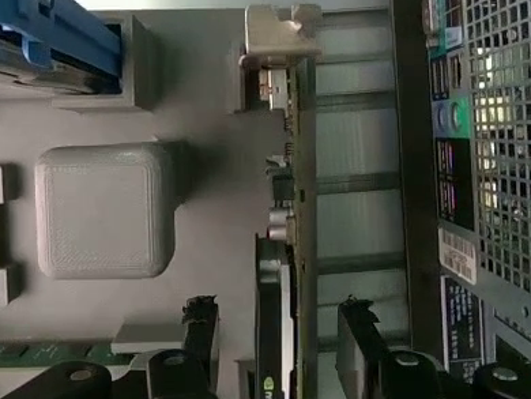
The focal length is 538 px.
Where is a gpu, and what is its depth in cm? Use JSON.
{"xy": [290, 195], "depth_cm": 18.3}
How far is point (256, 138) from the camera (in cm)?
25.4
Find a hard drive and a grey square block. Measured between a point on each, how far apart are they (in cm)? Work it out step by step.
Hard drive: at (20, 4), depth: about 10.8 cm
Grey square block: at (104, 211), depth: about 11.5 cm
Difference across the image: about 4.5 cm
Depth difference = 11.5 - 10.8 = 0.7 cm
Total distance = sqrt(difference across the image^2 + depth difference^2) = sqrt(4.5^2 + 0.7^2) = 4.6 cm
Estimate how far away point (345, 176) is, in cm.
26.2
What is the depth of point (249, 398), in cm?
23.1
